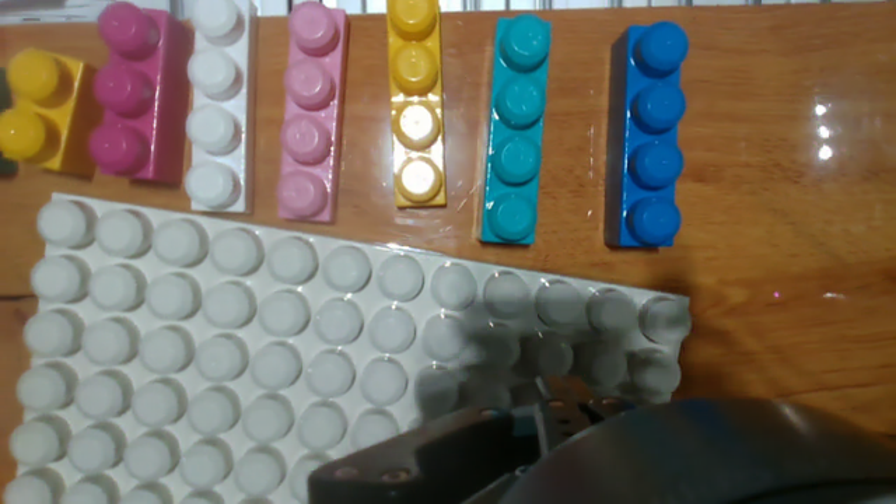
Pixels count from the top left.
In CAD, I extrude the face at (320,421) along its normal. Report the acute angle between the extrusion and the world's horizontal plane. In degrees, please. 81°
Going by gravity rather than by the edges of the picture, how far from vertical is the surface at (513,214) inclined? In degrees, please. 86°
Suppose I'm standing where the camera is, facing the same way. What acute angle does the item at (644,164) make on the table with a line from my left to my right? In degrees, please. 88°
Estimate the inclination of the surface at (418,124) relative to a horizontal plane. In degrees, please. 6°
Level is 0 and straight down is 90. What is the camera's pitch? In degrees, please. 88°
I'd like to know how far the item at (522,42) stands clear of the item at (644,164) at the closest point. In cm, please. 4 centimetres
